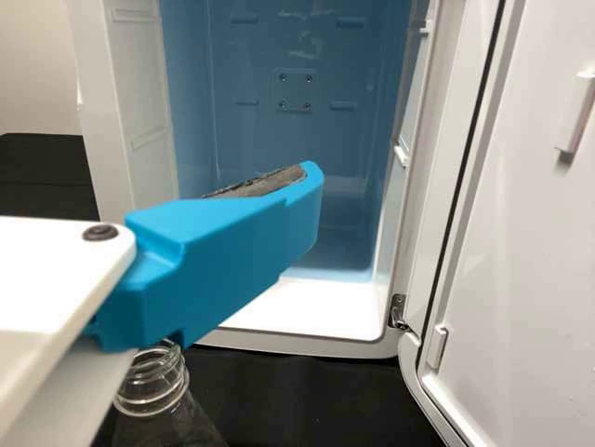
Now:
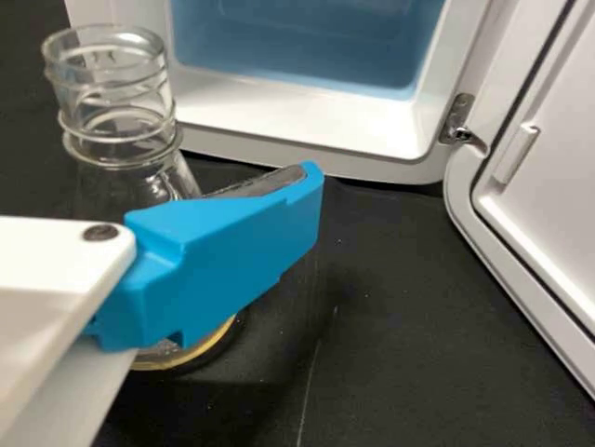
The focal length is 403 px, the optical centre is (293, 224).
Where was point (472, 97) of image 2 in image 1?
[404, 296]
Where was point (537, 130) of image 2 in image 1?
[446, 332]
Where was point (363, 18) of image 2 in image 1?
[331, 210]
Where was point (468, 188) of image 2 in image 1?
[414, 366]
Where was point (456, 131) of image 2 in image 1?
[396, 323]
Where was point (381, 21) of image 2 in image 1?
[345, 211]
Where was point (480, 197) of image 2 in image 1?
[422, 376]
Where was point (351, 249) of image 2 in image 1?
[328, 427]
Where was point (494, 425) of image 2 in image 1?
out of view
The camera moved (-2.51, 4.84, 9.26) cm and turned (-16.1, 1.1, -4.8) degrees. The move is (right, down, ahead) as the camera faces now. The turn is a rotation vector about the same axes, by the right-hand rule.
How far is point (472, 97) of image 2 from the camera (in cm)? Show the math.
Same point in image 1: (404, 296)
Lens distortion: small
Corrected for the turn = (404, 296) rotated by (16.1, -1.1, 4.8) degrees = (393, 190)
Parallax in y = 190 - 97 = 93 px
Pixels from centre = 190 - 224 = -34 px
Depth = (focal length × move down - pixels from centre × move ahead) / parallax = (403 × 4.84 - (-34) × 9.26) / 93 = (1950.52 - (-314.84)) / 93 = 2265.36 / 93 = 24.4 cm
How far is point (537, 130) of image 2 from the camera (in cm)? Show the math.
Same point in image 1: (446, 332)
Lens distortion: small
Corrected for the turn = (446, 332) rotated by (16.1, -1.1, 4.8) degrees = (427, 228)
Parallax in x = 427 - 537 = -110 px
Pixels from centre = 427 - 293 = 134 px
Depth = (focal length × move right - pixels from centre × move ahead) / parallax = (403 × (-2.51) - 134 × 9.26) / (-110) = (-1011.53 - 1240.84) / (-110) = -2252.37 / (-110) = 20.5 cm
